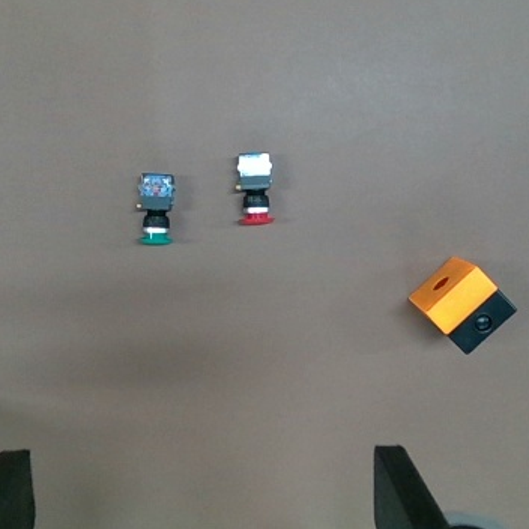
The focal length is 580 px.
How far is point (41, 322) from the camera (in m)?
0.69
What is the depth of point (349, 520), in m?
0.72
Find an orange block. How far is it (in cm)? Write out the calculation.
Location: (457, 289)
Endpoints: (428, 316), (478, 269)
Apparent span = sqrt((478 - 428)**2 + (316 - 269)**2) = 69 px
True span ~ 6.9 cm
Depth = focal length * true span / apparent span = 580 * 6.9 / 69 = 58.0 cm
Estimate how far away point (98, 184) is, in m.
0.67
